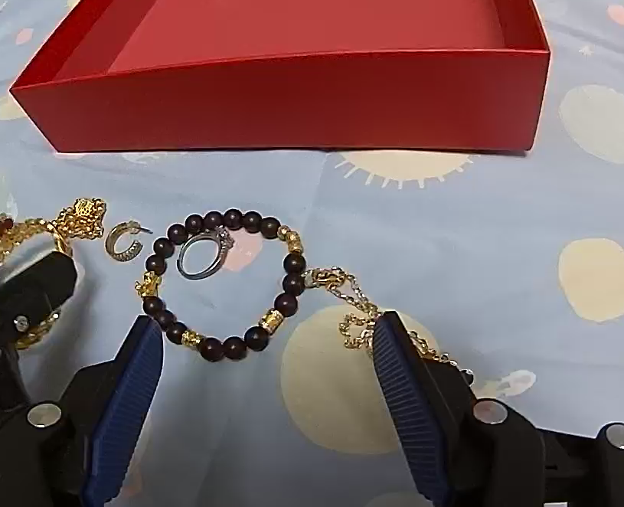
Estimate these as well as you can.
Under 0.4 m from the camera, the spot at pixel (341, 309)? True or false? true
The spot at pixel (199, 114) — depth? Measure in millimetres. Looks like 187 mm.
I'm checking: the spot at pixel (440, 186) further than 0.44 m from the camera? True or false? false
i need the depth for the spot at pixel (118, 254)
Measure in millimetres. Close to 189 mm.
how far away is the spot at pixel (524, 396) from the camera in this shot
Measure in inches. It's roughly 5.3 in from the lens.
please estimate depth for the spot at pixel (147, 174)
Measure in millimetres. 209 mm or so.
